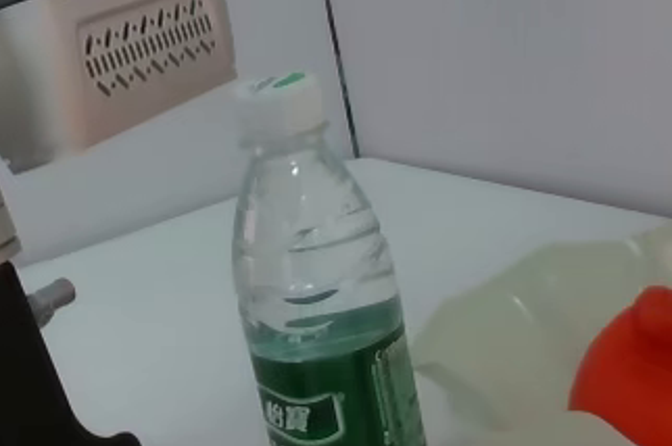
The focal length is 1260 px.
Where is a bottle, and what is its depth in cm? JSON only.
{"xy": [314, 271], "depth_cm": 44.6}
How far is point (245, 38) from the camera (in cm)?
101.9
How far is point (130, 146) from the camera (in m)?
1.001
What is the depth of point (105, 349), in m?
0.757
